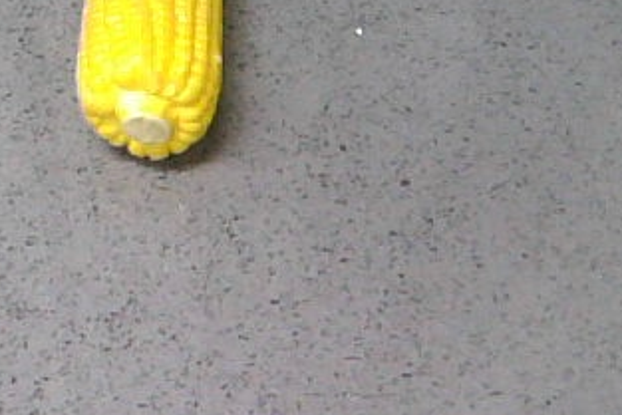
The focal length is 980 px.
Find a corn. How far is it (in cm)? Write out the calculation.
Position in the image: (148, 60)
Edge pixels: (82, 19), (221, 19)
Size in the image = 221 - 82 = 139 px
True size ≈ 5.0 cm
Depth = focal length × true size / size in the image = 980 × 5.0 / 139 = 35.3 cm
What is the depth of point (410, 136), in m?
0.374
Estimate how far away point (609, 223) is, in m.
0.353
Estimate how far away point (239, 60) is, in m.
0.393
